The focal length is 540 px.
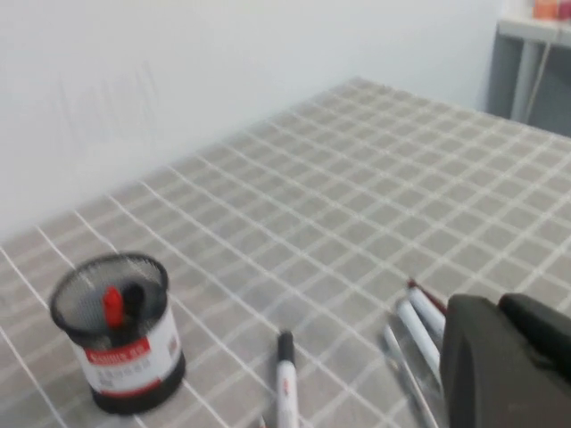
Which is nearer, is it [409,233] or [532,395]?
[532,395]

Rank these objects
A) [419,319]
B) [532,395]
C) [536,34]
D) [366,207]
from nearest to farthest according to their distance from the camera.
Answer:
[532,395] → [419,319] → [366,207] → [536,34]

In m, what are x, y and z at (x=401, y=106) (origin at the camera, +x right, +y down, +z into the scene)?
(0.183, -0.174, 0.821)

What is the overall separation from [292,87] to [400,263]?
0.44 m

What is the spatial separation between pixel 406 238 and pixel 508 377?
0.51m

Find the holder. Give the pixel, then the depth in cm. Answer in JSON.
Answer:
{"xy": [115, 342], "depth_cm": 39.5}

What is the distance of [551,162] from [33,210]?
640 mm

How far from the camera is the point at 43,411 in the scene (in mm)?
439

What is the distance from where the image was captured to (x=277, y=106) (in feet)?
2.88

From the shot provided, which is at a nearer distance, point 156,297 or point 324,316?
point 156,297

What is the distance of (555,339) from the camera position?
0.304ft

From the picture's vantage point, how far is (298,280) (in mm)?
538

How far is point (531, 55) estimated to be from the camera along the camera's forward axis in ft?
4.16

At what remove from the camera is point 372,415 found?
1.371 feet

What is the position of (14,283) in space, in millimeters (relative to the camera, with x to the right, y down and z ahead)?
(-273, 64, 562)

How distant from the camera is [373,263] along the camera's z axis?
1.803ft

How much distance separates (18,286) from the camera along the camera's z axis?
557mm

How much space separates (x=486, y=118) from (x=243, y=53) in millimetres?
360
